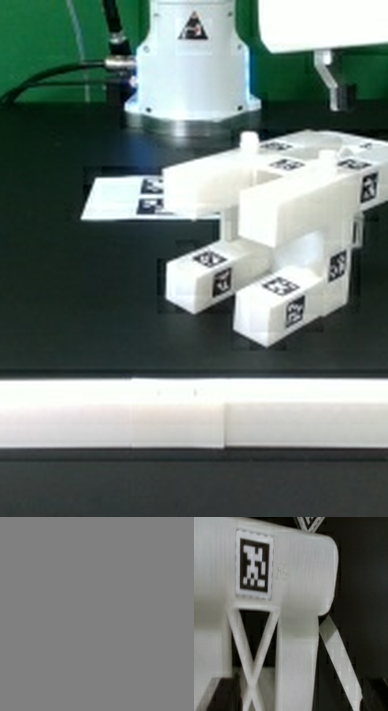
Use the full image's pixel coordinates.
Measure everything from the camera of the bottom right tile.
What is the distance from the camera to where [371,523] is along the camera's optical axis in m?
0.20

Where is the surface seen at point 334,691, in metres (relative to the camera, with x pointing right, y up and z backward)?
(0.075, -0.076, -0.254)

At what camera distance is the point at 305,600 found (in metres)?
0.12

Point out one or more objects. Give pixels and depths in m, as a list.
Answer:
- square tag (253, 563): 0.106 m

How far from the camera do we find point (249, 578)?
10.9 centimetres

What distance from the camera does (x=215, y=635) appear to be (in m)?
0.12

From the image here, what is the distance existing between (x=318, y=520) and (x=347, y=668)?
124 millimetres

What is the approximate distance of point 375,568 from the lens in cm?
21.7

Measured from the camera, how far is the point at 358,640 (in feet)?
0.79

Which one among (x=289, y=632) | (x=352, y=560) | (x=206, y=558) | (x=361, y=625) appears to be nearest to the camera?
(x=206, y=558)

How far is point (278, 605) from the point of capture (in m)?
0.12

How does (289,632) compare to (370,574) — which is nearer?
(289,632)

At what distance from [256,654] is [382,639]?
0.21 metres

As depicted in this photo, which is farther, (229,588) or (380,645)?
(380,645)

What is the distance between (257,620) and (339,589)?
12.4 cm

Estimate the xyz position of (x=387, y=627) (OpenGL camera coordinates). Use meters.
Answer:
(0.162, -0.013, -0.244)

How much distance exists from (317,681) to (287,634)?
138 mm

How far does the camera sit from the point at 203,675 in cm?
12.6
